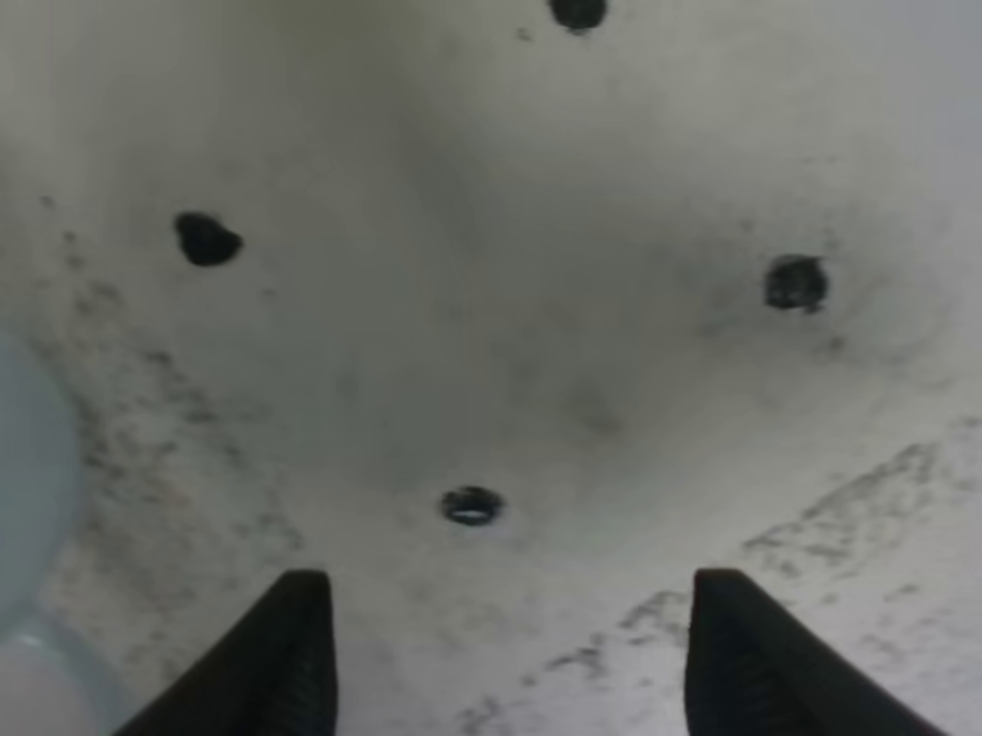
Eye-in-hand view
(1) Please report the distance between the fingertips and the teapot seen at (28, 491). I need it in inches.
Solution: ~4.1 inches.
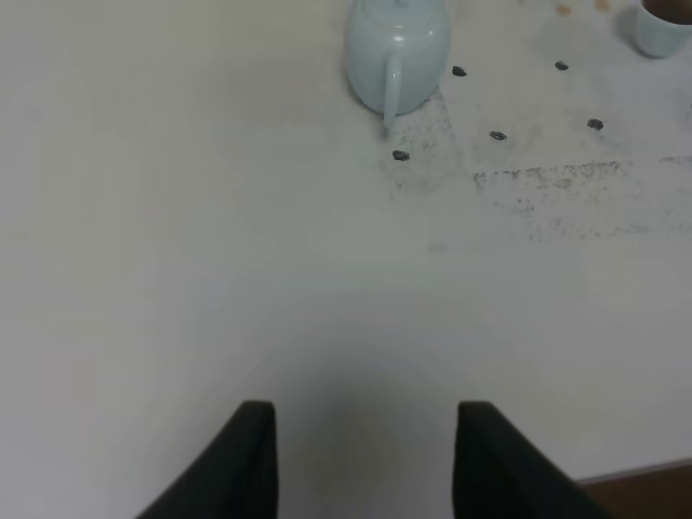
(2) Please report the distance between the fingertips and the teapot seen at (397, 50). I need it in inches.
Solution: ~12.6 inches.
